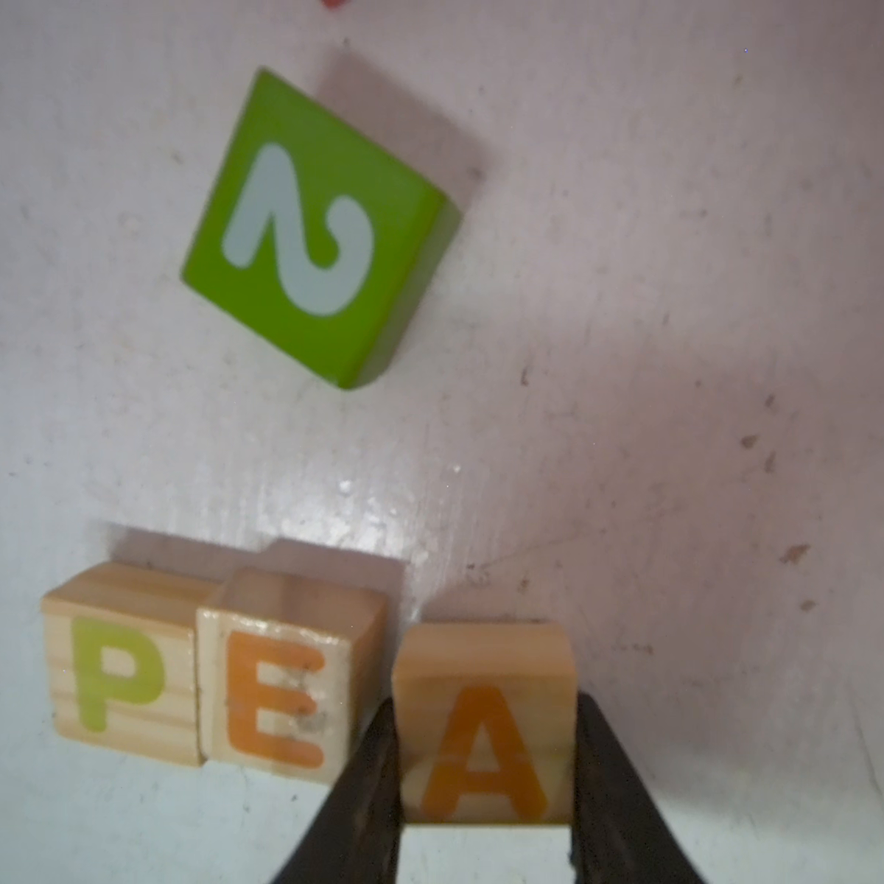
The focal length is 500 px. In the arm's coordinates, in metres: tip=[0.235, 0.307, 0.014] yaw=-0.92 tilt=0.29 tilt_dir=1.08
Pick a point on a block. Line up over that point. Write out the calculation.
Block: pixel (327, 228)
Where the gripper would land: (500, 724)
Offset right in the picture: about -0.025 m
Offset up in the picture: about 0.082 m
Picture right, in the arm's axes = (cos(yaw), sin(yaw)) = (cos(-0.92), sin(-0.92)) = (0.606, -0.796)
Picture up, in the arm's axes = (-sin(yaw), cos(yaw)) = (0.796, 0.606)
Move = offset right * picture right + offset up * picture up = -0.025 * (0.606, -0.796) + 0.082 * (0.796, 0.606) = (0.050, 0.070) m
Goal = tip + move = (0.235, 0.307) + (0.050, 0.070) = (0.285, 0.377) m
Distance to move = sqrt(0.050^2 + 0.070^2) = 0.086 m
Lined up before the move (within 0.02 m)? 0.086 >= 0.02, so no
